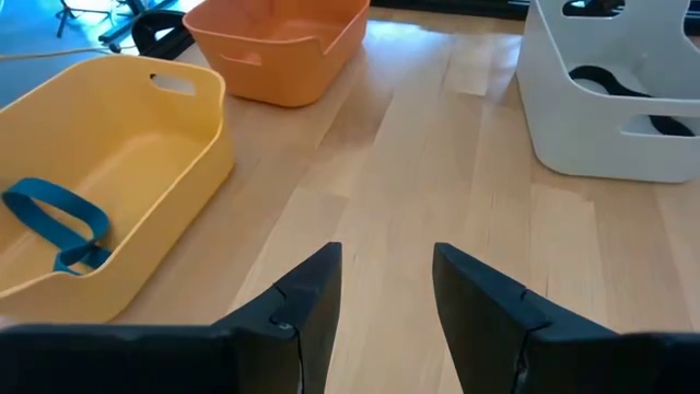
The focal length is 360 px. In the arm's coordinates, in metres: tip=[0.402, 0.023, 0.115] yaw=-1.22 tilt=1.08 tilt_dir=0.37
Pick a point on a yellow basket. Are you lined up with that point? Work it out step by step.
Yellow basket: at (123, 138)
Where the gripper would land if lowered vertically: (379, 377)
Error right in the picture ≈ -0.232 m
Error up in the picture ≈ 0.205 m
Picture right, in the arm's axes = (cos(yaw), sin(yaw)) = (cos(-1.22), sin(-1.22)) = (0.344, -0.939)
Picture up, in the arm's axes = (-sin(yaw), cos(yaw)) = (0.939, 0.344)
Move = error right × picture right + error up × picture up = -0.232 × (0.344, -0.939) + 0.205 × (0.939, 0.344) = (0.113, 0.288) m
New position = tip + move = (0.402, 0.023) + (0.113, 0.288) = (0.515, 0.311) m
Length of the move = √(0.113² + 0.288²) = 0.309 m
Lined up (within 0.02 m)? 0.309 ≥ 0.02, so no
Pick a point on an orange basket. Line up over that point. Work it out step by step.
Orange basket: at (278, 44)
Where the gripper would land if lowered vertically: (379, 377)
Error right in the picture ≈ -0.076 m
Error up in the picture ≈ 0.241 m
Picture right, in the arm's axes = (cos(yaw), sin(yaw)) = (cos(-1.22), sin(-1.22)) = (0.344, -0.939)
Picture up, in the arm's axes = (-sin(yaw), cos(yaw)) = (0.939, 0.344)
Move = error right × picture right + error up × picture up = -0.076 × (0.344, -0.939) + 0.241 × (0.939, 0.344) = (0.200, 0.154) m
New position = tip + move = (0.402, 0.023) + (0.200, 0.154) = (0.602, 0.177) m
Length of the move = √(0.200² + 0.154²) = 0.252 m
Lined up before moving (within 0.02 m)? 0.252 ≥ 0.02, so no
